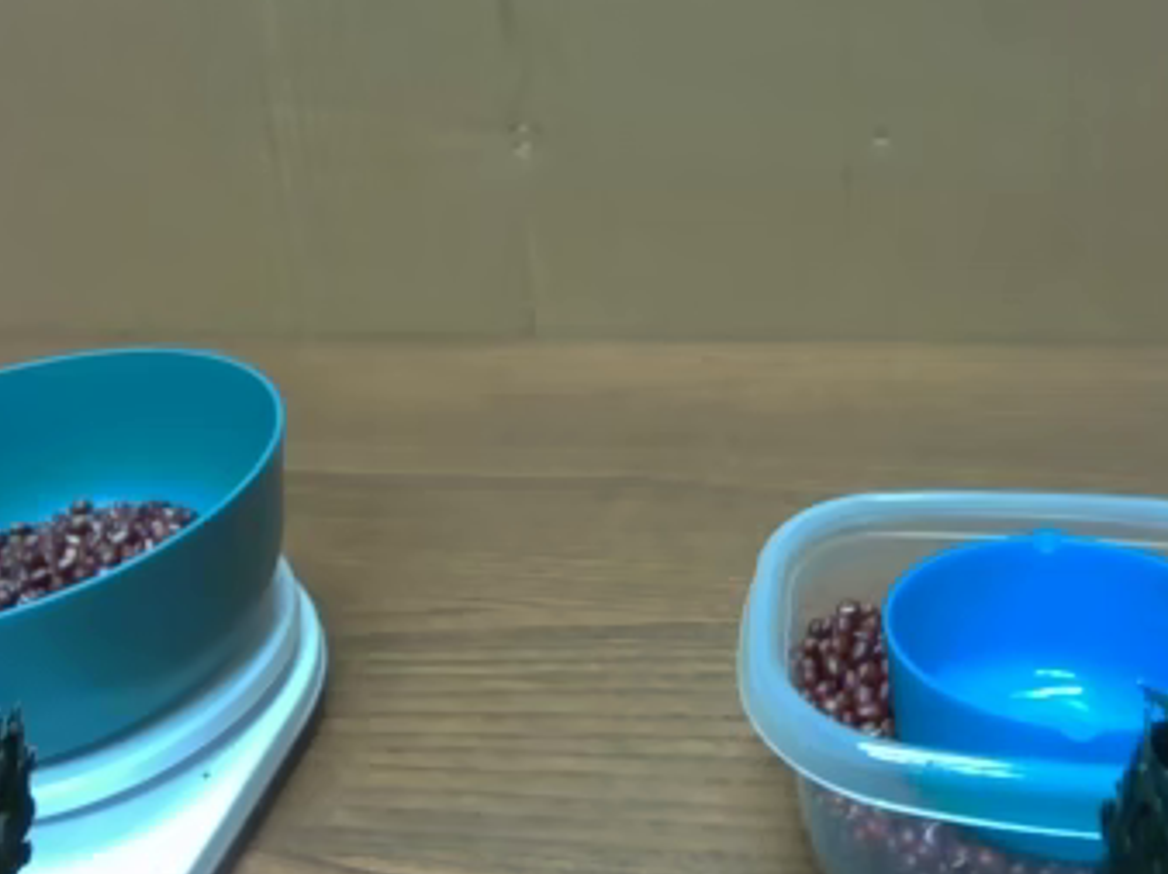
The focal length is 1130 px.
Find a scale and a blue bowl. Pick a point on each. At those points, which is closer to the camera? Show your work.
Scale: pixel (150, 799), depth: about 31.8 cm
Blue bowl: pixel (143, 423), depth: about 41.4 cm
Compare the depths: 31.8 < 41.4
Closer: scale
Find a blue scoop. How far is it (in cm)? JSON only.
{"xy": [1048, 623], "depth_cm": 31.7}
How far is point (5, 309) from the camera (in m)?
0.732
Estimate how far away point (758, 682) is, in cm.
27.3
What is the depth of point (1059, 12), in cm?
53.0
